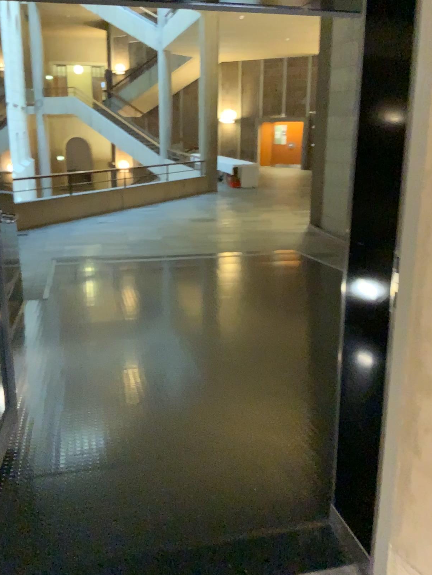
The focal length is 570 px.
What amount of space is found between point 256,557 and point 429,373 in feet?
3.15

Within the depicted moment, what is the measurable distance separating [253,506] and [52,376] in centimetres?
186

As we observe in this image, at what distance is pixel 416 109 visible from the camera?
142 cm

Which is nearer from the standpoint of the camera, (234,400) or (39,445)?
(39,445)

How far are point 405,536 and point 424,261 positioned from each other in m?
0.83

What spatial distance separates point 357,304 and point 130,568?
1.17 meters

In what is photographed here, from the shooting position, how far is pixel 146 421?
3.03 metres

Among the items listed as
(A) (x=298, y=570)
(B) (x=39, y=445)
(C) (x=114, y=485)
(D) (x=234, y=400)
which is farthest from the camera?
(D) (x=234, y=400)

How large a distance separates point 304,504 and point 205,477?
1.47ft

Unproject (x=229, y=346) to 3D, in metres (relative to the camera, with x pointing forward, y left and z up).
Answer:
(4.03, -0.09, -0.42)

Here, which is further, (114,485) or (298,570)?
(114,485)

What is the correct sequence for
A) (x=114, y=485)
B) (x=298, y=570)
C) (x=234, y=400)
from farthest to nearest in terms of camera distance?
(x=234, y=400)
(x=114, y=485)
(x=298, y=570)

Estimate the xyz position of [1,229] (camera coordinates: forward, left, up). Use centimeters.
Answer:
(268, 100, 27)

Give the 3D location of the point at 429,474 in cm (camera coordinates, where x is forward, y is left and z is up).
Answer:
(158, -59, -51)

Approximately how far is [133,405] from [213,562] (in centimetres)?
135

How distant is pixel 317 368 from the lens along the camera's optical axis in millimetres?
3672

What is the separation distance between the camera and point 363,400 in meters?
1.85

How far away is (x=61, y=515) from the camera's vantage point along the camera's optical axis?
225 centimetres

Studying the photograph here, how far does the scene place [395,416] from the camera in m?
1.67

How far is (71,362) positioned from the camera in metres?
3.90

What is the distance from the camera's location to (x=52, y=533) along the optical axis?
84.4 inches

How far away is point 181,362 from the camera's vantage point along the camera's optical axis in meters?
3.82
